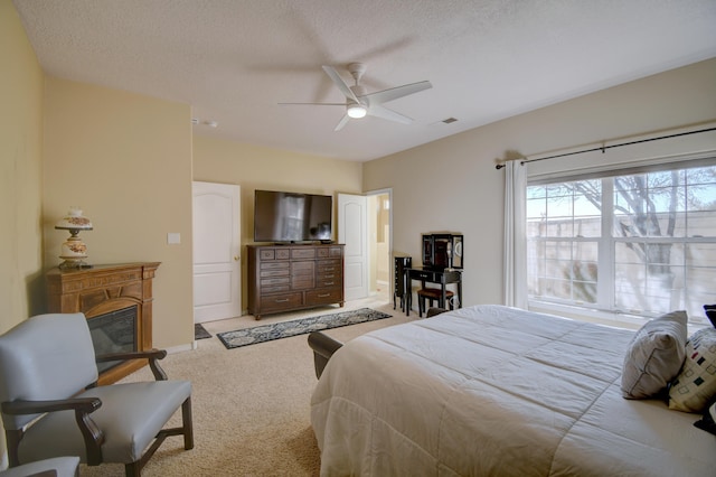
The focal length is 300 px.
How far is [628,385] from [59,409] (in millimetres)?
2353

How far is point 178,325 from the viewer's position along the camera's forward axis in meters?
3.43

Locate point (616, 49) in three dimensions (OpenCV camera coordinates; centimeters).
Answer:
(208, -151, 243)

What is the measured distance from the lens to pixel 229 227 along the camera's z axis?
192 inches

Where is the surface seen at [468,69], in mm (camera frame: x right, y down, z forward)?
(993, -1518, 2734)

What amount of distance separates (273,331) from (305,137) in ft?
9.54

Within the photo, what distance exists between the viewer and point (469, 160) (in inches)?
172

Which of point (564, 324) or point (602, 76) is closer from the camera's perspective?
point (564, 324)

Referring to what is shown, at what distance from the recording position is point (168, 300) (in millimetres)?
3371

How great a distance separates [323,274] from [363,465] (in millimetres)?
4053

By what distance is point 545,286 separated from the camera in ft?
12.3

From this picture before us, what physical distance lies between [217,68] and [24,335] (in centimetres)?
237

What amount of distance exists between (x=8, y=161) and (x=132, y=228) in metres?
1.32

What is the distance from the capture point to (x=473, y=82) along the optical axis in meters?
2.96

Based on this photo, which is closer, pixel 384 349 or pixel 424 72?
pixel 384 349

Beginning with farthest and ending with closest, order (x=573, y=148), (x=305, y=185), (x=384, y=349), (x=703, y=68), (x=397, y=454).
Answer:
1. (x=305, y=185)
2. (x=573, y=148)
3. (x=703, y=68)
4. (x=384, y=349)
5. (x=397, y=454)

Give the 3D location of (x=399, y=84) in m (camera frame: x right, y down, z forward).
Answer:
(0.41, -1.51, 2.99)

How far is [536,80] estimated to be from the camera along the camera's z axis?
2.91m

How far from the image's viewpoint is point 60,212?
113 inches

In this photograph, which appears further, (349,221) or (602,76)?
(349,221)

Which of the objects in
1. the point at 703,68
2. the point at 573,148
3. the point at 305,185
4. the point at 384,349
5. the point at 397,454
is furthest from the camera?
the point at 305,185

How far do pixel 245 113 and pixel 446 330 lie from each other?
3.40 metres

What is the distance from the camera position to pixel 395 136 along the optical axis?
466 centimetres
